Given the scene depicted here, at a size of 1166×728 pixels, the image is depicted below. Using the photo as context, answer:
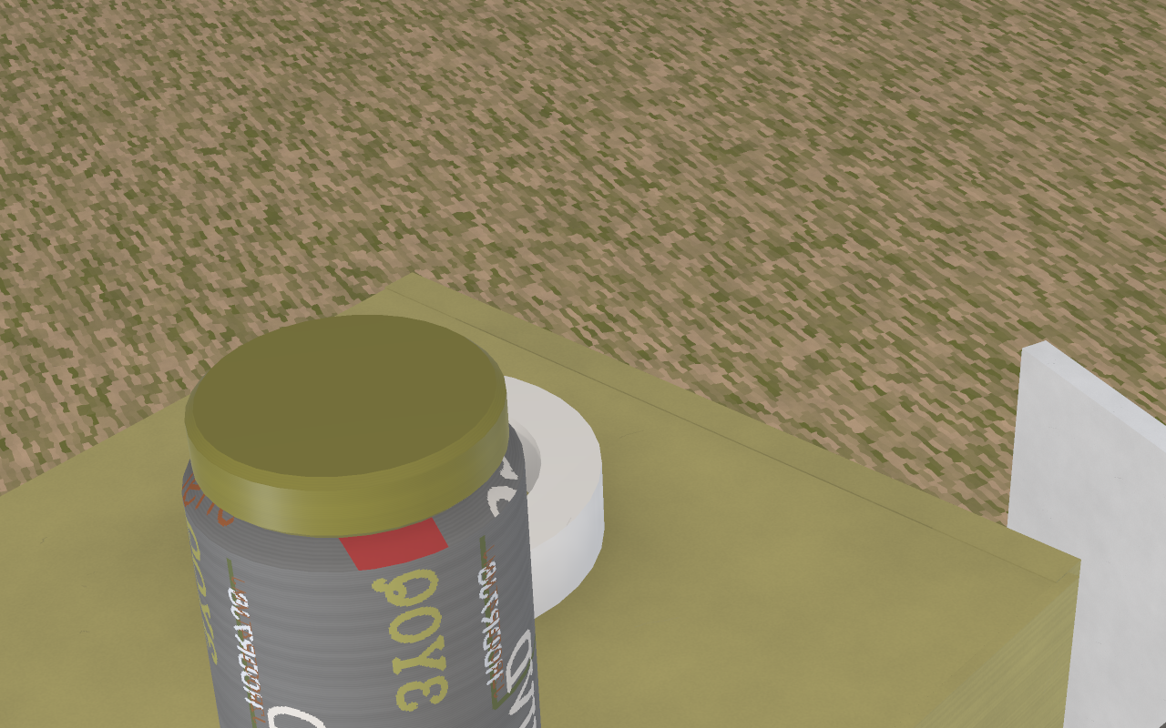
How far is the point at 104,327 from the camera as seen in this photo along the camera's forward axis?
11.929 feet

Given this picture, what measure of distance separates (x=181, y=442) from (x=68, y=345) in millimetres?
2994

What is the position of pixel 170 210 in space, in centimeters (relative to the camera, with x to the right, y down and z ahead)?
(-77.4, -28.8, 399.9)

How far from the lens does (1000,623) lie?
594mm

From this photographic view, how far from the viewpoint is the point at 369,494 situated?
42.5 centimetres

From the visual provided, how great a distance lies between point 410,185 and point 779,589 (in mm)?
3488

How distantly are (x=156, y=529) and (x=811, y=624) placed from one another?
0.660 ft

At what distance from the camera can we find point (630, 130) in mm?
4224

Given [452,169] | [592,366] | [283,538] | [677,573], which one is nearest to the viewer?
[283,538]

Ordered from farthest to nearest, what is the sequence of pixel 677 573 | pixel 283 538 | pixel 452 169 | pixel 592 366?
pixel 452 169 > pixel 592 366 > pixel 677 573 > pixel 283 538

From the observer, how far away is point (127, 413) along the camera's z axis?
3.40 meters

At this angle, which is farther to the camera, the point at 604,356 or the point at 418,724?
the point at 604,356

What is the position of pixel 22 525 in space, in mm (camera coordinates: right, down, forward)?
(-171, 49, 651)

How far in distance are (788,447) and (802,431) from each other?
262.8 cm

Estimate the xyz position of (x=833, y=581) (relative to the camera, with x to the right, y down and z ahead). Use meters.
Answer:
(0.072, 0.063, 0.613)

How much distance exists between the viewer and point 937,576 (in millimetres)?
613

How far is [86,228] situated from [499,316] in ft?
10.93

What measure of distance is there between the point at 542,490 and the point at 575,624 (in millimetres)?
41

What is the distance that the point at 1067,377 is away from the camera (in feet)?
4.64

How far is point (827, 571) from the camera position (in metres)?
0.62

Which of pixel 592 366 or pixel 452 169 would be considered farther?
pixel 452 169

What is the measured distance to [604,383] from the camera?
27.86 inches
